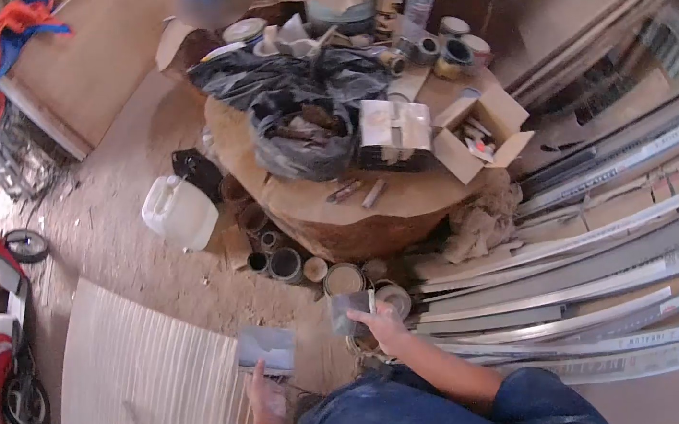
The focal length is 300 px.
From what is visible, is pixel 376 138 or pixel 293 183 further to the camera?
pixel 293 183

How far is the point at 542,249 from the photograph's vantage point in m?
0.775

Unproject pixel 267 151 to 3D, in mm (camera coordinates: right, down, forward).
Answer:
(-177, -151, 708)

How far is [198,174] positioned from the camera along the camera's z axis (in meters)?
1.488

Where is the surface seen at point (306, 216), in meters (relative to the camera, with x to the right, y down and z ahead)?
(-0.092, 0.013, 0.819)

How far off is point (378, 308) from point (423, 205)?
39.8 centimetres

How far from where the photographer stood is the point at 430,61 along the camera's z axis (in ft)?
3.028

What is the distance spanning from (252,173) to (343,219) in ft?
0.973

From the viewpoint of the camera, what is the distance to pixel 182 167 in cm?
152.6

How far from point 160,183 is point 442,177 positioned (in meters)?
1.272

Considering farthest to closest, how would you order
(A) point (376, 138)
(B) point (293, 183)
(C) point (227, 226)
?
(C) point (227, 226)
(B) point (293, 183)
(A) point (376, 138)

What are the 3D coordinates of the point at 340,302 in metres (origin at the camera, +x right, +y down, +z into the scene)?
(0.003, 0.179, 0.563)

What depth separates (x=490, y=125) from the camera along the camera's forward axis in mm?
788

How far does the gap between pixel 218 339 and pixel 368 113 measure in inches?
27.22

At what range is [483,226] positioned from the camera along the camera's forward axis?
97.9cm

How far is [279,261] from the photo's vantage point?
1.383 m

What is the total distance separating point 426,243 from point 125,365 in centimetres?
117.6

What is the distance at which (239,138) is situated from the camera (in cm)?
87.6

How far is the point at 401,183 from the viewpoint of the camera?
82.8cm

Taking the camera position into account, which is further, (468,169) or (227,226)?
(227,226)

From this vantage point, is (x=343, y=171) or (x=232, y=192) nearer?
(x=343, y=171)

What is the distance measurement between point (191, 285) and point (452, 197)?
1.379 metres

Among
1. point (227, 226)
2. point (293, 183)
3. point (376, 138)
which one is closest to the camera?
point (376, 138)
